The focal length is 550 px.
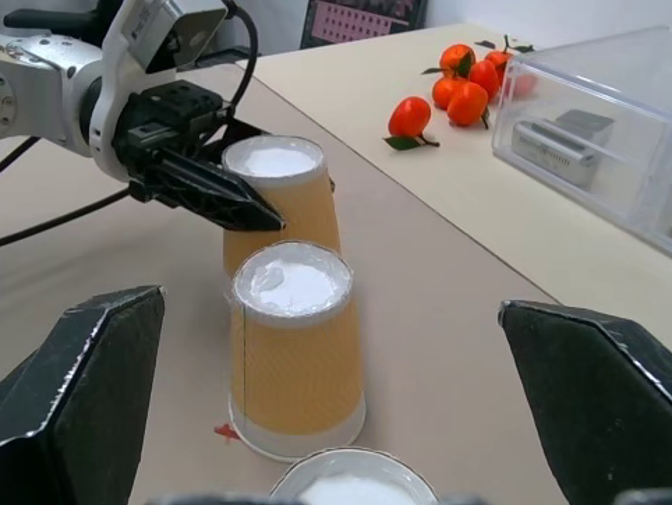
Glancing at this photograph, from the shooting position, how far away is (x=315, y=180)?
0.933ft

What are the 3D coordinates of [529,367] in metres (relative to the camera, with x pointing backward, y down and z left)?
(-0.095, 0.019, -0.032)

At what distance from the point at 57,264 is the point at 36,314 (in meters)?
0.051

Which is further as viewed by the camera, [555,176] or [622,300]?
[555,176]

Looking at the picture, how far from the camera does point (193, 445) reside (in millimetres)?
262

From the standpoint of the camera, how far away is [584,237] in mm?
435

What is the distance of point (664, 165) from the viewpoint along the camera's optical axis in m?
0.408

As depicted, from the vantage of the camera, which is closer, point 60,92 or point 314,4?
point 60,92

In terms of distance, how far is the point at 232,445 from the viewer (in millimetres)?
263

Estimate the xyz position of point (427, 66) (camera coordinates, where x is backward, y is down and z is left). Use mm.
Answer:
(-741, -243, -118)

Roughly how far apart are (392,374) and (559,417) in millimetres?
222

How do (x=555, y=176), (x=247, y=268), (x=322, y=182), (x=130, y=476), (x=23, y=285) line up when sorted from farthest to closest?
(x=555, y=176) > (x=23, y=285) > (x=322, y=182) > (x=247, y=268) > (x=130, y=476)

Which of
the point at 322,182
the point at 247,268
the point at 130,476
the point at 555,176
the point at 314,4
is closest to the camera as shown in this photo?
the point at 130,476

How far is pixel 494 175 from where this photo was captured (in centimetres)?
51.1

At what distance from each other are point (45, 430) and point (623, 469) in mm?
69

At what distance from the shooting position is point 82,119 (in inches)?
11.87

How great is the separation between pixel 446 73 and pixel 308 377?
21.80 inches

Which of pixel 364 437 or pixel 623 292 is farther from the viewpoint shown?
pixel 623 292

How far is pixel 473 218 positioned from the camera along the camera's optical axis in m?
0.450

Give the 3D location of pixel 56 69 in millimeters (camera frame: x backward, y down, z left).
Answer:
(-292, -100, 152)

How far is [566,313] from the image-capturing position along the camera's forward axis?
86mm

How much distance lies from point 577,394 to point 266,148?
24.1 cm

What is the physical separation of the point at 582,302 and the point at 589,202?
0.129 meters
